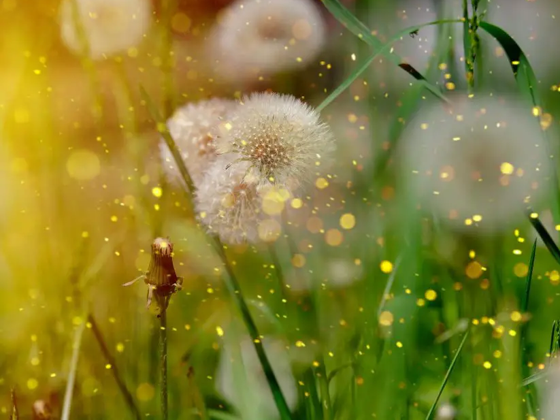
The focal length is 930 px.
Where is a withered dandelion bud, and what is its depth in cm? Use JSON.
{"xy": [160, 275], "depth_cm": 25.8}
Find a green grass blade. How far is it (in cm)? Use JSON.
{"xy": [557, 203], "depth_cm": 28.3}
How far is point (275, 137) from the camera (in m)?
0.292
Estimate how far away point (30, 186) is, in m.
0.356
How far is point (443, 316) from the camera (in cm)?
32.5
